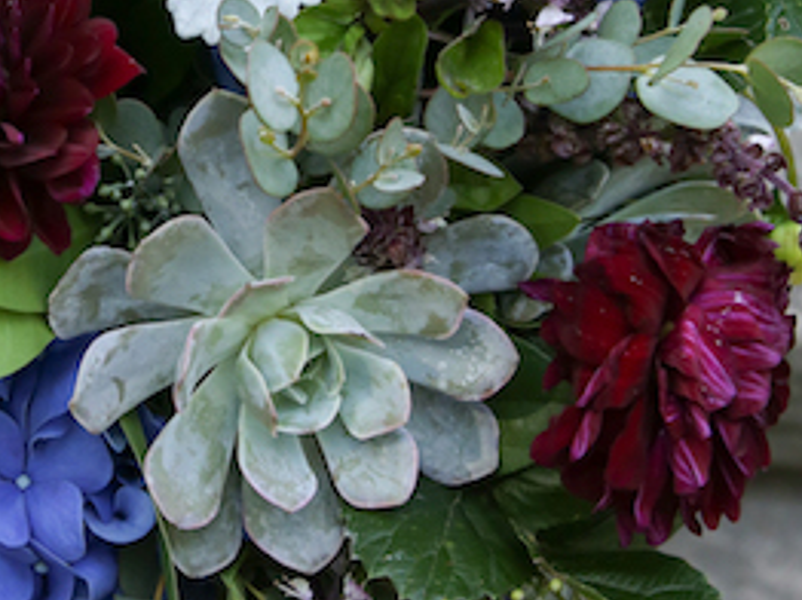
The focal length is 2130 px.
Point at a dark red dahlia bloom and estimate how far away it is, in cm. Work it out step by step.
Position in the image: (668, 371)
Edge pixels: (632, 540), (690, 240)
Size in the image = √((690 - 632)² + (540 - 240)²) = 306 px
Real size ≈ 7.9 cm
Distance from the camera = focal length × real size / size in the image = 2130 × 7.9 / 306 = 55.0 cm
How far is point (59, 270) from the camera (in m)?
0.594
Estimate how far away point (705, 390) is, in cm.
54.2
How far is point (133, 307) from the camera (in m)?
0.594
